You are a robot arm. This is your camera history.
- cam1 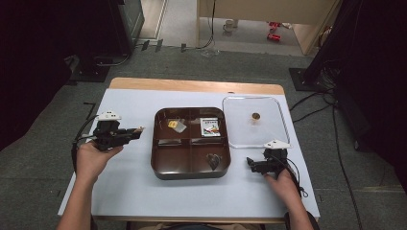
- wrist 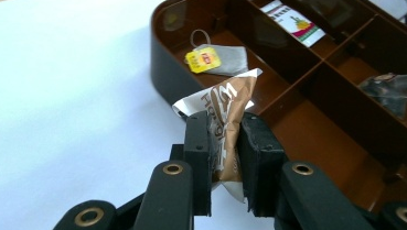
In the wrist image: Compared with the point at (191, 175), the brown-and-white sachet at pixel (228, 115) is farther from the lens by 28 mm.
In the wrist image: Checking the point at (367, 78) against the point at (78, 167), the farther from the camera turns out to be the point at (367, 78).
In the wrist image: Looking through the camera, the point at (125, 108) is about 215 mm away.
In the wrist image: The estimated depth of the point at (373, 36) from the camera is 291 mm.
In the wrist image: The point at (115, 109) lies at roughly 213 mm from the camera.
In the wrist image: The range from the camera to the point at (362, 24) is 294 mm.
